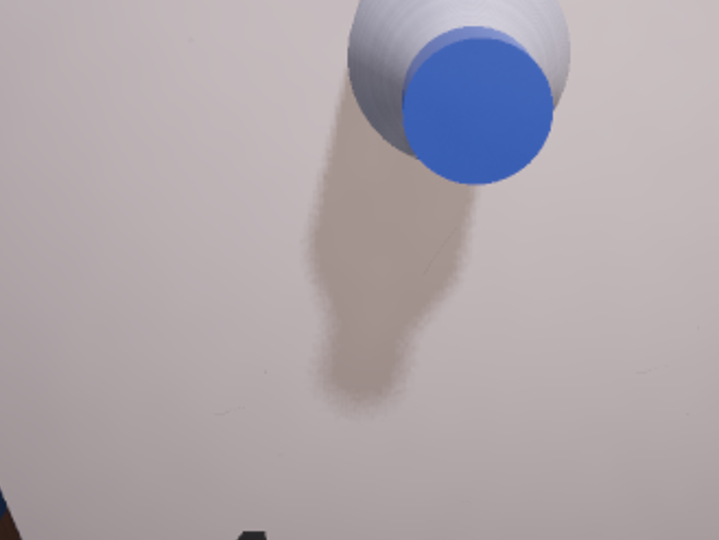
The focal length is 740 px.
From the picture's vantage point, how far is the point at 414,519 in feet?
1.35

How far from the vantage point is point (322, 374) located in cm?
36.9

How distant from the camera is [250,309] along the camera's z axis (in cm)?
35.3

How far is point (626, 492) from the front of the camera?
39.8 centimetres

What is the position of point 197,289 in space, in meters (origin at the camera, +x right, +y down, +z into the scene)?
(-0.073, 0.008, 0.349)

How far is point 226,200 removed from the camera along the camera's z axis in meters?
0.33

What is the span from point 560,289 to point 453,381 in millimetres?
71

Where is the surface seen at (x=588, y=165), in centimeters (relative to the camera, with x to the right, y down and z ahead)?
(10.0, -4.6, 31.1)

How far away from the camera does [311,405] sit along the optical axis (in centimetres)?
37.8

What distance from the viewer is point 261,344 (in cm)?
36.2

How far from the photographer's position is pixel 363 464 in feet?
1.29

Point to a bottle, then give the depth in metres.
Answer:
(464,73), 0.139 metres
